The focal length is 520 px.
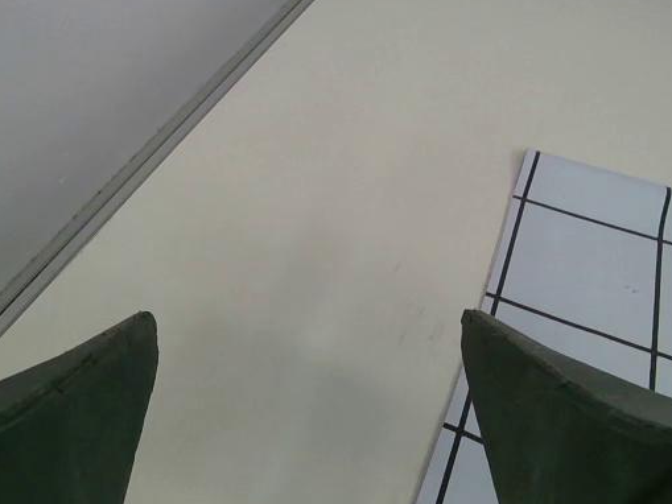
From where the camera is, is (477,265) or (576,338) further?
(477,265)

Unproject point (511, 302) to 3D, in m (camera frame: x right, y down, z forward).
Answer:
(0.099, 0.029, 0.293)

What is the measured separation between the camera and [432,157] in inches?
14.41

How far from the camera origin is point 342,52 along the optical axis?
0.446 metres

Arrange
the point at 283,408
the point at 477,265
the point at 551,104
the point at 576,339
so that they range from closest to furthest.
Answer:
the point at 283,408 < the point at 576,339 < the point at 477,265 < the point at 551,104

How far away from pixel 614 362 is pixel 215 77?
0.390 meters

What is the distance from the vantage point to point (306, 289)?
0.295 metres

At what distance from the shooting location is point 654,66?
441mm

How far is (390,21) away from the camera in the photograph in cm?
47.8

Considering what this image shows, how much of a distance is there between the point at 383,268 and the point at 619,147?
0.684 feet

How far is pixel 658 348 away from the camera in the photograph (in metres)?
0.277

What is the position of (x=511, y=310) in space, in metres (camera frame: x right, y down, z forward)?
(0.098, 0.033, 0.290)

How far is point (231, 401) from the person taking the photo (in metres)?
0.253

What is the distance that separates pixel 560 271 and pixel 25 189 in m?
0.337

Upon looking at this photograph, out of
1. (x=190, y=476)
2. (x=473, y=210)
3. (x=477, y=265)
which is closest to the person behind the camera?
(x=190, y=476)

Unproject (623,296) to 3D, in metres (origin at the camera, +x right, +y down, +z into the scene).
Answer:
(0.164, 0.025, 0.297)

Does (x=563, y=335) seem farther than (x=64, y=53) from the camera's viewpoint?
No

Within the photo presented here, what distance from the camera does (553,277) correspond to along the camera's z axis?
304mm

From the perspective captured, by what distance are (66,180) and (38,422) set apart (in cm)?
31.2

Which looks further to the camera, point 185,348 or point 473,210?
point 473,210

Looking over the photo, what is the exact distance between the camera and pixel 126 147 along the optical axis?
0.397m

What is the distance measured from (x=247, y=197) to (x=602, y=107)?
0.283 meters

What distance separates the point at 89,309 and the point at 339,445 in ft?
0.522
